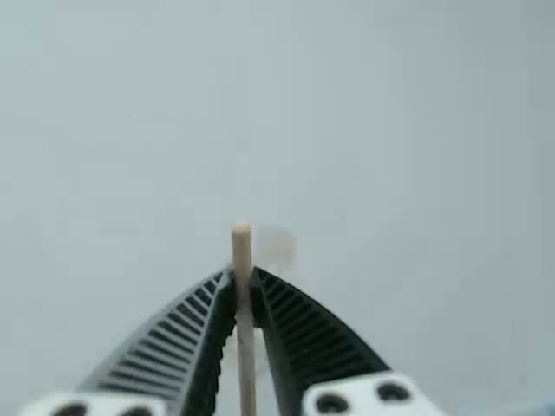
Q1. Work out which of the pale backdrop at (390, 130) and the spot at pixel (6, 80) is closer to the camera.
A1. the spot at pixel (6, 80)

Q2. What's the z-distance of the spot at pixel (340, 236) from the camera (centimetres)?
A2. 46.8 centimetres

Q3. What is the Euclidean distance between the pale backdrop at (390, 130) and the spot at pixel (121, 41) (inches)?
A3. 12.3 inches

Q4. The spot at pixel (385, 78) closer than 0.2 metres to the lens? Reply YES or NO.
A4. NO

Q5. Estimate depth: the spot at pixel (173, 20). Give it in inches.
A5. 16.1 inches

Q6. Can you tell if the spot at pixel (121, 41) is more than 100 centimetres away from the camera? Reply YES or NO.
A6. NO

